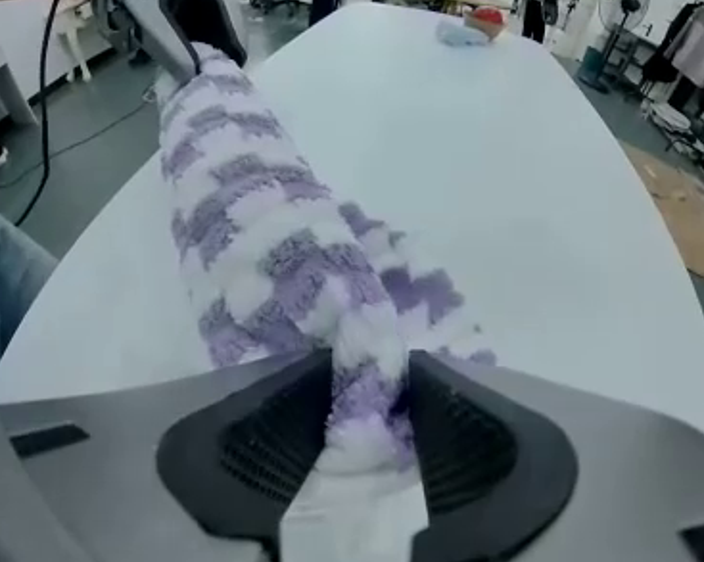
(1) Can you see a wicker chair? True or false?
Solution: false
(2) Now determine: the spot at column 380, row 198 or the towel near column 261, row 223, which is farther from the camera?
Solution: the spot at column 380, row 198
